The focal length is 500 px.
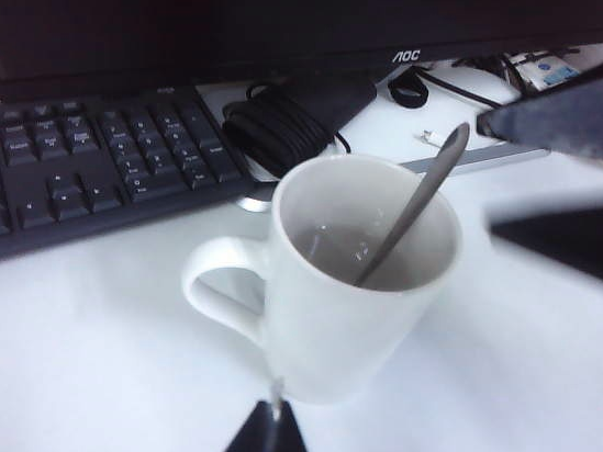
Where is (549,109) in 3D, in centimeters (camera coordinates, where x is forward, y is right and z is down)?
(20.1, 10.2, -4.8)

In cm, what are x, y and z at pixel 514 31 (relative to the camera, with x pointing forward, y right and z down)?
(40.5, 17.6, -16.1)

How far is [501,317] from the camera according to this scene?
0.343 m

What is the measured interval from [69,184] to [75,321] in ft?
0.294

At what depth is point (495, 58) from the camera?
59.2 centimetres

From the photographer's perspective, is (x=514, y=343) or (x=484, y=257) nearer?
(x=514, y=343)

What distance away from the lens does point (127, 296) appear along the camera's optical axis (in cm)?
31.0

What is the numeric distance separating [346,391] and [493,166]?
11.17 inches

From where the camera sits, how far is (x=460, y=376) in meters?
0.308

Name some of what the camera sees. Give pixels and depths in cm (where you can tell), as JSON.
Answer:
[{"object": "cup", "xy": [338, 272]}, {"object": "spoon", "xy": [414, 205]}, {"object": "keyboard", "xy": [85, 168], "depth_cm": 33.8}]

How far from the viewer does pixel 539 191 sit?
443mm

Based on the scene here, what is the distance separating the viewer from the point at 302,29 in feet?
1.061

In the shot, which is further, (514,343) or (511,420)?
(514,343)

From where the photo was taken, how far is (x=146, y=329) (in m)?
0.297

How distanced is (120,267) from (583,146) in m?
0.268

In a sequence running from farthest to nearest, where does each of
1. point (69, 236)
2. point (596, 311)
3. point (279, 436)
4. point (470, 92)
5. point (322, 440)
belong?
point (470, 92) → point (596, 311) → point (69, 236) → point (322, 440) → point (279, 436)

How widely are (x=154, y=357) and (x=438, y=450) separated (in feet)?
0.547

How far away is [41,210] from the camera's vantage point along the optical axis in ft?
1.020
